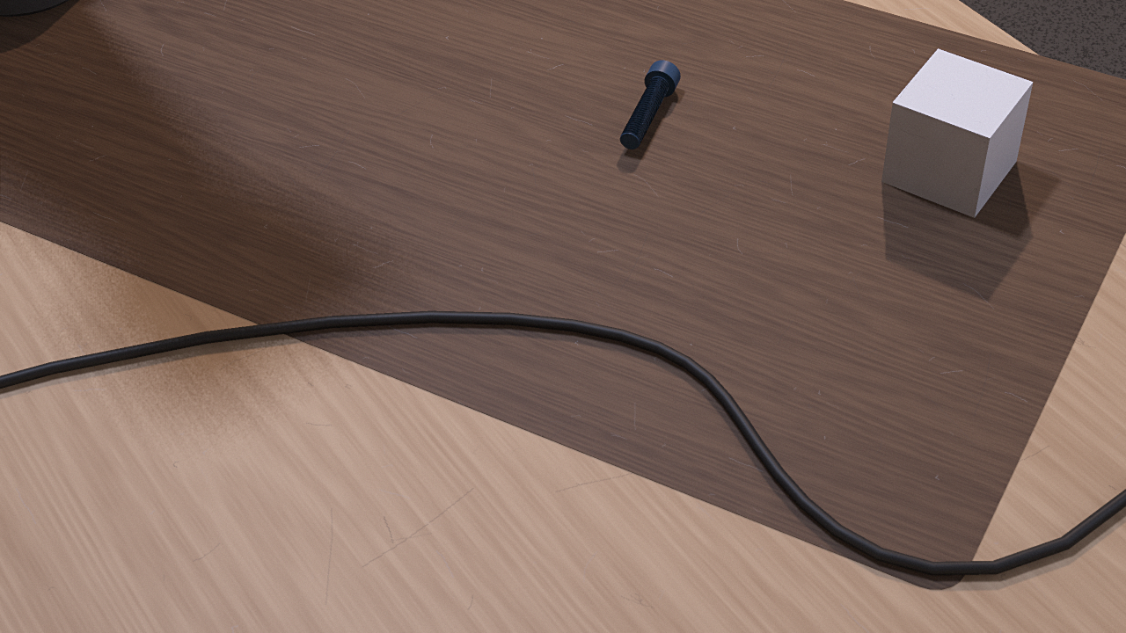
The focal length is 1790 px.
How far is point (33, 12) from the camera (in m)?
0.916
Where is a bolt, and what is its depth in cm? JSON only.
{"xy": [650, 101], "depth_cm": 83.8}
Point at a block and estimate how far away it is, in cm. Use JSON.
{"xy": [955, 132], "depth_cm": 77.1}
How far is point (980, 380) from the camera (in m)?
0.726
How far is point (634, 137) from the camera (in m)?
0.822
